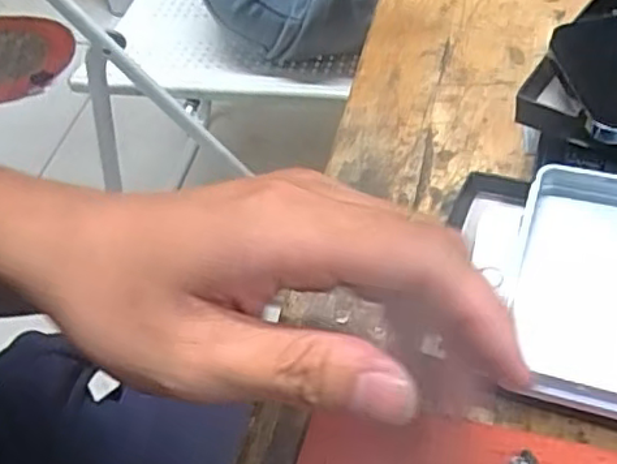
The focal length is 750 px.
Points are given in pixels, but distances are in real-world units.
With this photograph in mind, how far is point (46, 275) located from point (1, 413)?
267mm

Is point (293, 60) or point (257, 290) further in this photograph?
point (293, 60)

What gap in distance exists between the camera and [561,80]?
1.099ft

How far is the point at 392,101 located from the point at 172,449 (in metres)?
0.275

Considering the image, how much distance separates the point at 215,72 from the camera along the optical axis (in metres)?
0.892

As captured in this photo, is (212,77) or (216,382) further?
(212,77)

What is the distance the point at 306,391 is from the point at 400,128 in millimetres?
197

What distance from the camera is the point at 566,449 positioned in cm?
25.7

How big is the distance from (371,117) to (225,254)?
0.195m

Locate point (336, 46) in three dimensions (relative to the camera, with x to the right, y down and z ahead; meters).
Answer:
(0.032, -0.212, 0.844)

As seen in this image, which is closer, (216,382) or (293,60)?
(216,382)

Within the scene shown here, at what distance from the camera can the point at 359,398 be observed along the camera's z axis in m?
0.206

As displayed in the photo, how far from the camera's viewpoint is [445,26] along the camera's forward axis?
42.2 cm

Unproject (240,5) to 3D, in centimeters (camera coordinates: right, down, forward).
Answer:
(-7.4, -24.7, 81.4)

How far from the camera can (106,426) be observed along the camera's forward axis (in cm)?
50.2

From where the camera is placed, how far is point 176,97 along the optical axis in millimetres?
879

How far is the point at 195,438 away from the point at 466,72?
0.303 m

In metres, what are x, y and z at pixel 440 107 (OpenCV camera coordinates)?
(0.068, -0.064, 0.379)

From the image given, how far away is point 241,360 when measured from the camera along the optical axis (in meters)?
0.212

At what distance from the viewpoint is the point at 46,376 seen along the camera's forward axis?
49.5 cm
